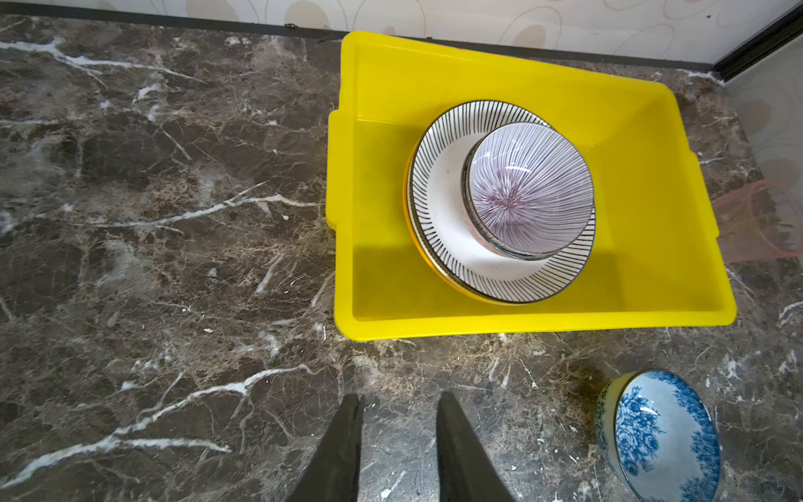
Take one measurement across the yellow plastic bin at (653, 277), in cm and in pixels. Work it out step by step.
Real size ~ 24.0 cm
Edges: (521, 59), (533, 331)
Size in the image = sqrt((533 - 521)**2 + (331 - 59)**2) = 272 px
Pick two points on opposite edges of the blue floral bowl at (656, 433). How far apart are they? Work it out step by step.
Real size ~ 12.1 cm
Edges: (596, 436), (716, 436)
Size in the image = 716 - 596 = 120 px
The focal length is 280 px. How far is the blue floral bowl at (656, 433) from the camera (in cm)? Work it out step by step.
Distance from the camera = focal length * real size / size in the image = 280 * 12.1 / 120 = 28.2 cm
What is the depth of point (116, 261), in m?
0.257
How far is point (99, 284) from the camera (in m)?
0.250
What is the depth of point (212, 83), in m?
0.314
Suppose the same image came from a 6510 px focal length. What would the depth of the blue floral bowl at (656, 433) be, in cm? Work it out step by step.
Distance from the camera = focal length * real size / size in the image = 6510 * 12.1 / 120 = 656.4 cm
